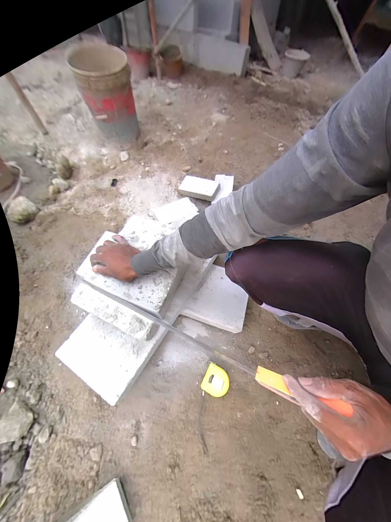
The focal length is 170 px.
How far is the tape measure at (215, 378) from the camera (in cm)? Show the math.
Edge pixels: (222, 368), (210, 395)
Actual size ≈ 9.0 cm
Apparent size = √((222 - 210)² + (395 - 368)²) = 30 px
Distance = focal length × actual size / apparent size = 170 × 9.0 / 30 = 51.0 cm
